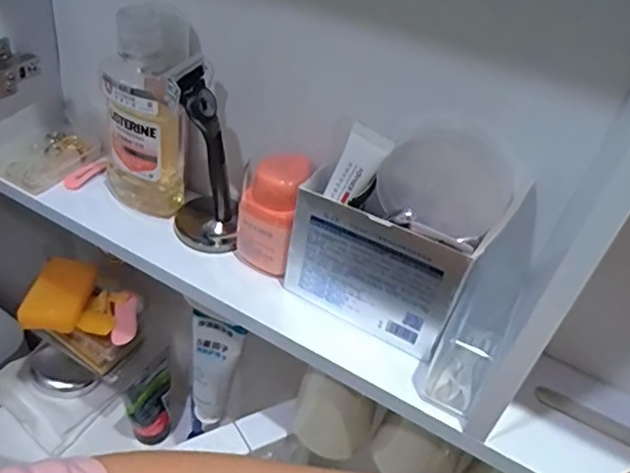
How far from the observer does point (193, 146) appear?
49.1 centimetres

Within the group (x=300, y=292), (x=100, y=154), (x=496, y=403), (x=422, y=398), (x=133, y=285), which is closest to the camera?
(x=496, y=403)

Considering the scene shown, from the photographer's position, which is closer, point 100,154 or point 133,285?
point 100,154

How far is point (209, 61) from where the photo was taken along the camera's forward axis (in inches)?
16.96

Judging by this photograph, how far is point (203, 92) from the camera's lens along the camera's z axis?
0.411 m

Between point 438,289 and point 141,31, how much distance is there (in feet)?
0.885

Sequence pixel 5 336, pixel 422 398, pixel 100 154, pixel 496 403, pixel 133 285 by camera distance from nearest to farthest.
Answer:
pixel 496 403 → pixel 422 398 → pixel 100 154 → pixel 133 285 → pixel 5 336

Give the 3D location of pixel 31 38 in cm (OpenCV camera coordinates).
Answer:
(-28.8, -20.2, 53.5)

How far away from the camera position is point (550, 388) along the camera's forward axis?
41.9cm

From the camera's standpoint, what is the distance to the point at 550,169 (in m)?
0.370

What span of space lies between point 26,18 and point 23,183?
17.2 centimetres

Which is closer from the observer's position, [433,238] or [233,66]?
[433,238]

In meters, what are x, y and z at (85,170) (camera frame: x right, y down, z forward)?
(-0.217, -0.062, 0.510)

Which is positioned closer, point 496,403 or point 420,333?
point 496,403

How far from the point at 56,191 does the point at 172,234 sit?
125mm

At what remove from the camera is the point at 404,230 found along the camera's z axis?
0.367 meters

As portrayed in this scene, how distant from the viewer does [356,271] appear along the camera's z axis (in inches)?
15.80

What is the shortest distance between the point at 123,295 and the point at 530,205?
1.417 feet

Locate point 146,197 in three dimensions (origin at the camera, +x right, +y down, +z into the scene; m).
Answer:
(-0.152, -0.035, 0.494)

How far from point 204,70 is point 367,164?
5.91 inches

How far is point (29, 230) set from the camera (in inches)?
56.24

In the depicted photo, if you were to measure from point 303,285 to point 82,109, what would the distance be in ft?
1.004

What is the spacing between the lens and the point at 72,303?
0.570m
